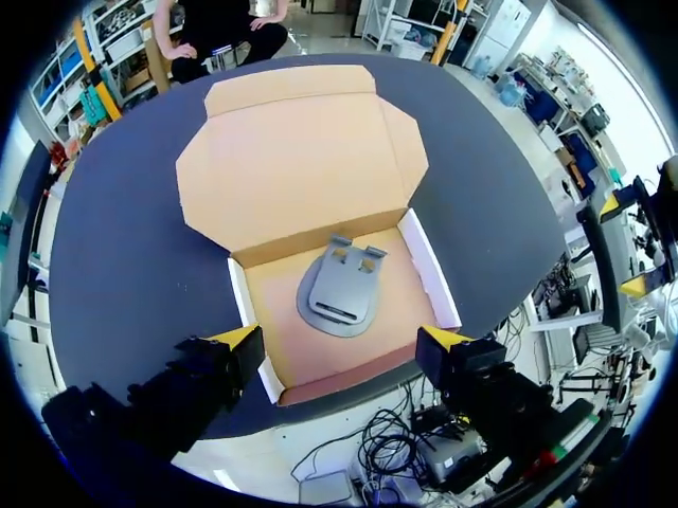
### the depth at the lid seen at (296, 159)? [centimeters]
19.7 cm.

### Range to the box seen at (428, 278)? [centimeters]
23.0 cm.

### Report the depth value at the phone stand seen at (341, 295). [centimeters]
21.1 cm.

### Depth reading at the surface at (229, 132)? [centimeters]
17.6 cm.

